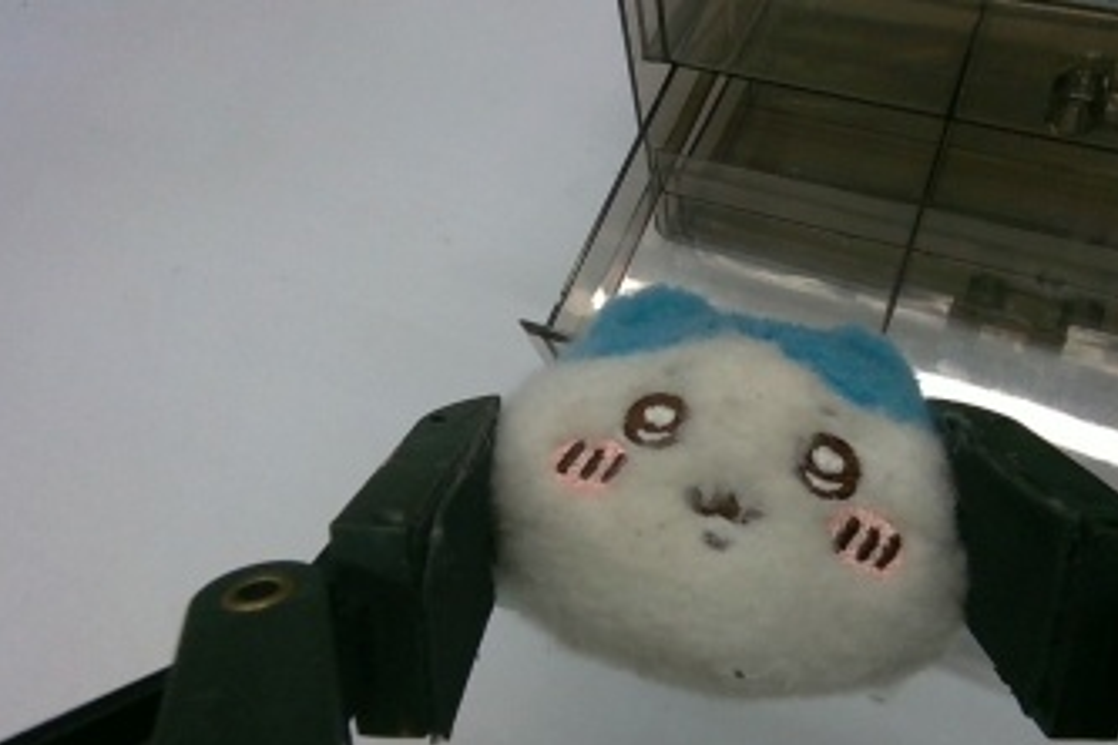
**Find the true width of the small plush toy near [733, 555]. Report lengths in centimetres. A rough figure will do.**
Maybe 5 centimeters.

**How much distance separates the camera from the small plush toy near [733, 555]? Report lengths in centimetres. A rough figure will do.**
The small plush toy near [733, 555] sits about 7 centimeters away.

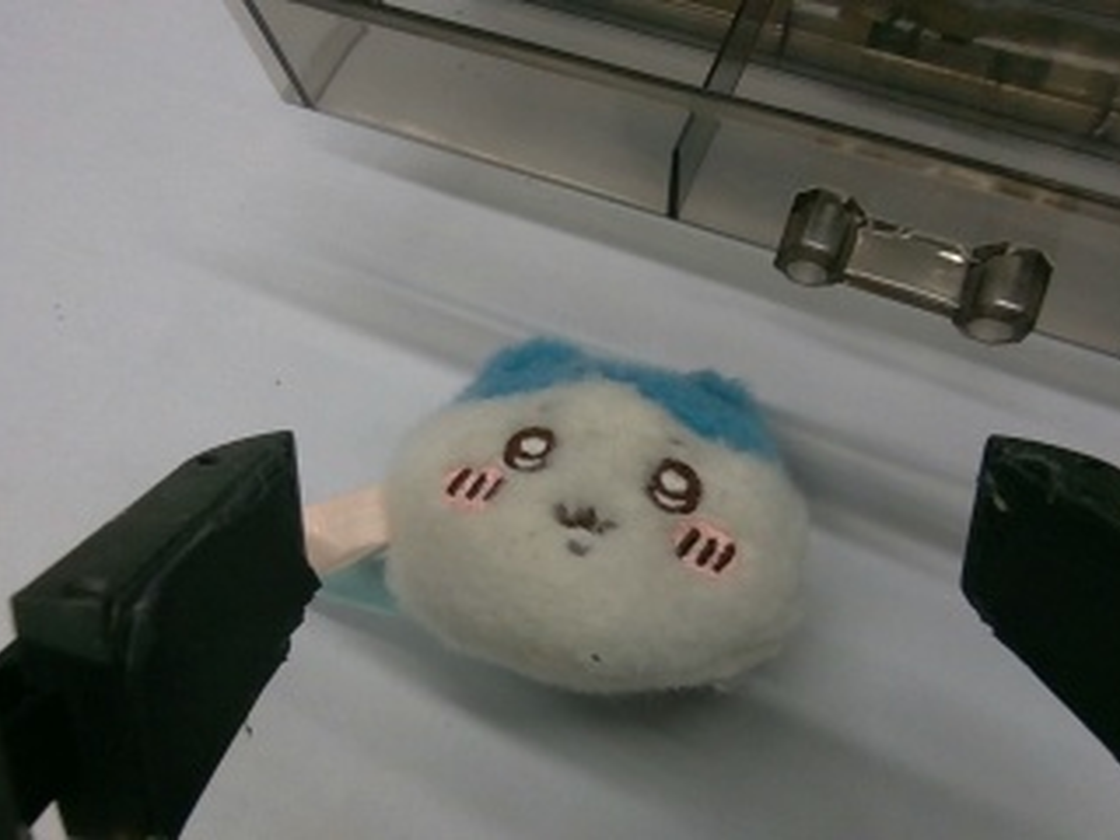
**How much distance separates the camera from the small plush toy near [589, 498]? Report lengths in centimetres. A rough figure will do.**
The small plush toy near [589, 498] sits about 10 centimeters away.

